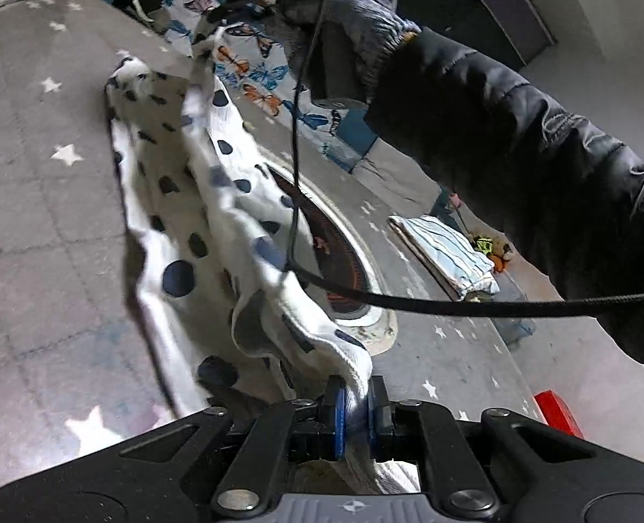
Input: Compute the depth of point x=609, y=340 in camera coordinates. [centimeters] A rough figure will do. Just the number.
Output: 154
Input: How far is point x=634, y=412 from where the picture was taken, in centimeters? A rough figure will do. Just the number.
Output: 130
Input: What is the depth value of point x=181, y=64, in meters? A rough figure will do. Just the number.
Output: 0.54
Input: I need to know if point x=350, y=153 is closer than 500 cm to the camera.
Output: Yes
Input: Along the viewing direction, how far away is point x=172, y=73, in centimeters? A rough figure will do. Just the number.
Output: 49
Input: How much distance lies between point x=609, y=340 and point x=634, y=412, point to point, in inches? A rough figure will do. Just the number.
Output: 15
